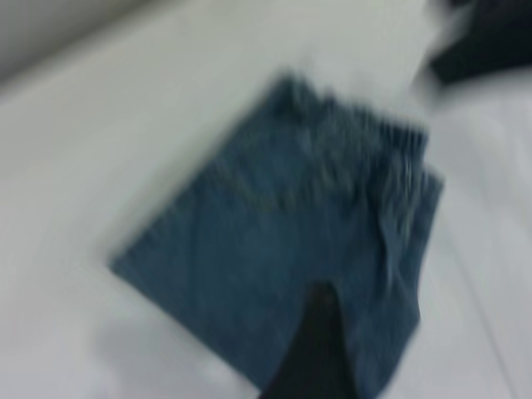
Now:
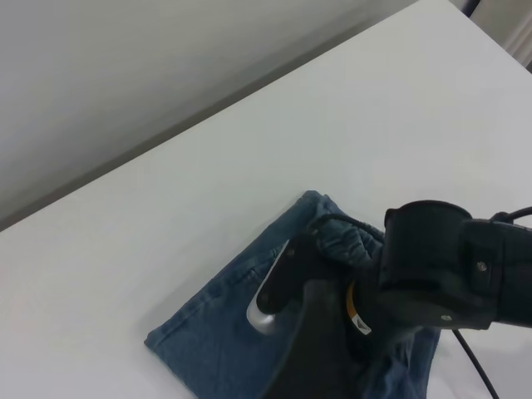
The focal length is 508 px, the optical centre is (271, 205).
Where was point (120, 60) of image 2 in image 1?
out of view
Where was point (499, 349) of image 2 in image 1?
[499, 291]
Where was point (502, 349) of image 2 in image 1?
[501, 291]
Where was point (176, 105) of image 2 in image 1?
out of view
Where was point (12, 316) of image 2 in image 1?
out of view
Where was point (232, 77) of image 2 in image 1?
out of view
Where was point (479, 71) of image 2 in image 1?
out of view
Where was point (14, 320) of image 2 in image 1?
out of view
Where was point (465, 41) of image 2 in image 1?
out of view
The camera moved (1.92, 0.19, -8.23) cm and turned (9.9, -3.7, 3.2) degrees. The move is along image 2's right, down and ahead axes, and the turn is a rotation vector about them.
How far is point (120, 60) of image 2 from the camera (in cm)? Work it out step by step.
Match in image 1: out of view, so can't triangulate
Depth ≈ 57.6 cm
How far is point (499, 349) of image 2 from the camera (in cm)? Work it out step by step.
Match in image 1: (499, 291)
Lens distortion: small
With the camera's turn undone = (499, 291) rotated by (-9.9, 3.7, -3.2) degrees = (558, 374)
Parallax in x = 558 - 499 = 59 px
Pixels from centre = 558 - 271 = 287 px
Depth = (focal length · move right - pixels from centre · move ahead) / parallax = (508 · 1.92 - 287 · (-8.23)) / 59 = (975.36 - (-2362.01)) / 59 = 3337.37 / 59 = 56.6 cm
